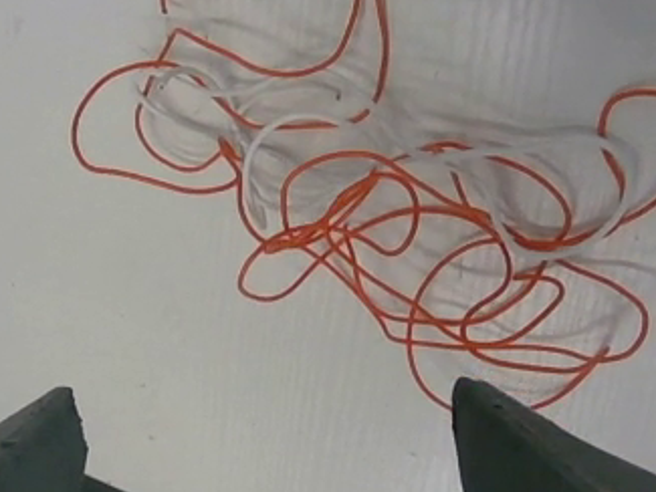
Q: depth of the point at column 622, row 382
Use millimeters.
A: 274 mm
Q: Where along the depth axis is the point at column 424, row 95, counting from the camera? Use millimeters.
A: 272 mm
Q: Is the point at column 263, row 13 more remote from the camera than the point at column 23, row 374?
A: no
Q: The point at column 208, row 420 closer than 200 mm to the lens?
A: no
